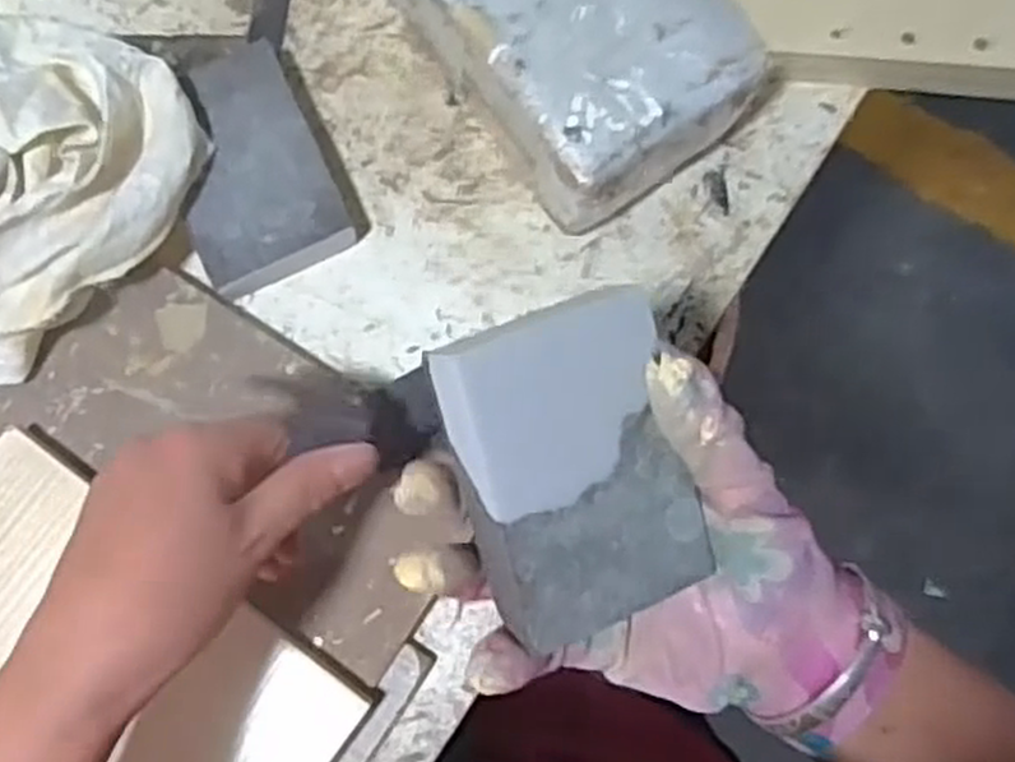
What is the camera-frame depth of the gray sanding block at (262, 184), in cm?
45.9
